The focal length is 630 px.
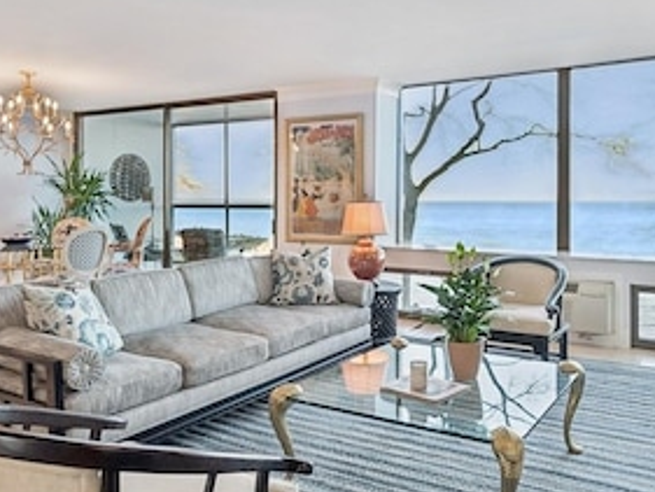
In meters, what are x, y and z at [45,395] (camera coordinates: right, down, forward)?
(-1.16, 0.61, 2.81)

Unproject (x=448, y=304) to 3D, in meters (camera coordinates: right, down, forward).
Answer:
(0.59, 0.27, 2.95)

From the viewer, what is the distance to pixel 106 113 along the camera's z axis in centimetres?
853

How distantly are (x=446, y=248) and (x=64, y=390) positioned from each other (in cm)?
396

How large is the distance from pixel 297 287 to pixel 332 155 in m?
2.29

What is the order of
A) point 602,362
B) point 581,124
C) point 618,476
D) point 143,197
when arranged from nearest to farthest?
1. point 618,476
2. point 602,362
3. point 581,124
4. point 143,197

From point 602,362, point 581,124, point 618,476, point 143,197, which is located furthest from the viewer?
point 143,197

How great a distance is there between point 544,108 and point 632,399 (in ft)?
9.55

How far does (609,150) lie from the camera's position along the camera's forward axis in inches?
206

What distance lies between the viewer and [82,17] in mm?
4229

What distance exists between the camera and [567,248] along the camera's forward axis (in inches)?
214

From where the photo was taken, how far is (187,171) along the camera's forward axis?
8.07 m

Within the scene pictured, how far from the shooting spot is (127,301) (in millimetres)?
3706

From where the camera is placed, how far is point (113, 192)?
8629 mm

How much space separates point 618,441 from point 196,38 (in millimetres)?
3875

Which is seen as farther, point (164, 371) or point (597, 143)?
point (597, 143)

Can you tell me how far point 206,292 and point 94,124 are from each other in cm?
534

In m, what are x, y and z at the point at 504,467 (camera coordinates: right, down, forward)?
(0.61, 0.75, 2.14)

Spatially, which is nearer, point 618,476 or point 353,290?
point 618,476

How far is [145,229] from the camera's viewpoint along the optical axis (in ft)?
23.8

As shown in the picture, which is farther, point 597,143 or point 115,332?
point 597,143

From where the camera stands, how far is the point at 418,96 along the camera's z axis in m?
6.46

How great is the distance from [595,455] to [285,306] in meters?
2.27
